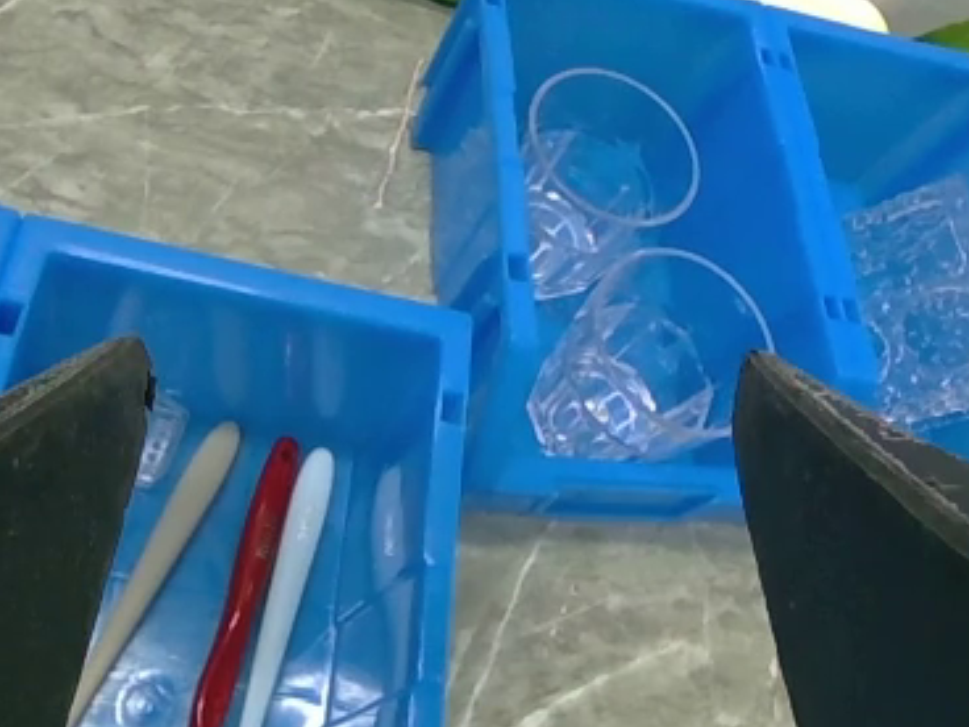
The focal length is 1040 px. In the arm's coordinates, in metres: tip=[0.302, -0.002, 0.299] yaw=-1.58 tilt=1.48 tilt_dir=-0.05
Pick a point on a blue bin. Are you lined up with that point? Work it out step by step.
Blue bin: at (304, 359)
Going straight down, the gripper lands at: (179, 705)
Offset right in the picture ≈ 0.016 m
Offset up in the picture ≈ 0.105 m
Picture right, in the arm's axes = (cos(yaw), sin(yaw)) = (cos(-1.58), sin(-1.58)) = (-0.009, -1.000)
Picture up, in the arm's axes = (-sin(yaw), cos(yaw)) = (1.000, -0.009)
Move = offset right × picture right + offset up × picture up = 0.016 × (-0.009, -1.000) + 0.105 × (1.000, -0.009) = (0.105, -0.017) m
New position = tip + move = (0.302, -0.002) + (0.105, -0.017) = (0.407, -0.019) m
Length of the move = √(0.105² + (-0.017)²) = 0.106 m
Lined up (within 0.02 m)? 0.106 ≥ 0.02, so no
